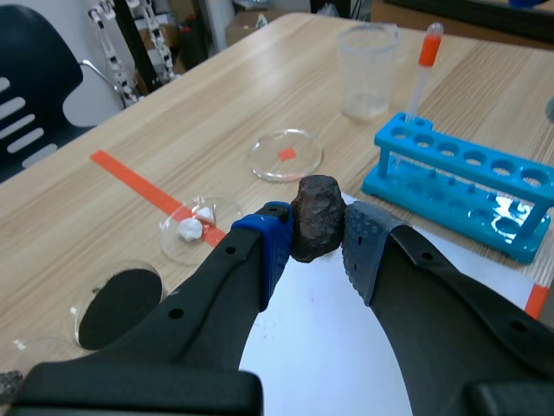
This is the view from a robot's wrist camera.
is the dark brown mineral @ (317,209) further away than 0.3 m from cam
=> No
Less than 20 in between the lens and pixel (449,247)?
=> Yes
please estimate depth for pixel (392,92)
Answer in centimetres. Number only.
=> 47.5
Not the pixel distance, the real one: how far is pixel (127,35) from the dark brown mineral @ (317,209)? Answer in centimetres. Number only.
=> 181.2
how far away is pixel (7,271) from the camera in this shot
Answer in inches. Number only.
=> 13.5
